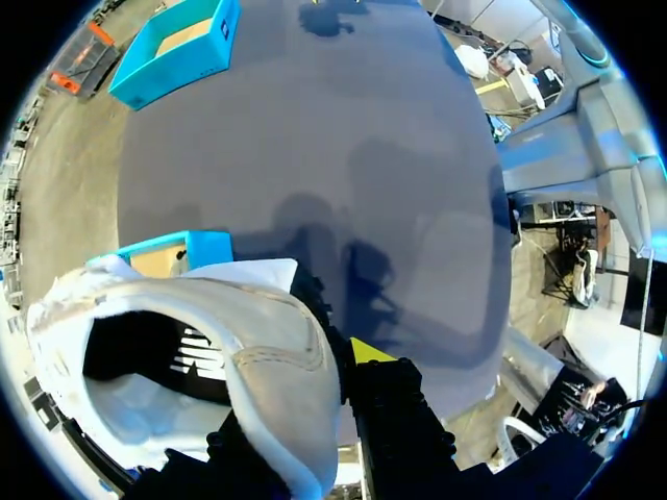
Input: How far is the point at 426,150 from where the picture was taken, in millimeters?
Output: About 393 millimeters.
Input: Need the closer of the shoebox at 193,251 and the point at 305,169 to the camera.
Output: The shoebox at 193,251.
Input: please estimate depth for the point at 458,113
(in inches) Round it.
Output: About 15 inches.
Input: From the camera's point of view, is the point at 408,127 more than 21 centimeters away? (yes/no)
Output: Yes.
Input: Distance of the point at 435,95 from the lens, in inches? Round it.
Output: About 15 inches.
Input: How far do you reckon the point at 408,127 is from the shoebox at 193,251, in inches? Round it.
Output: About 18 inches.
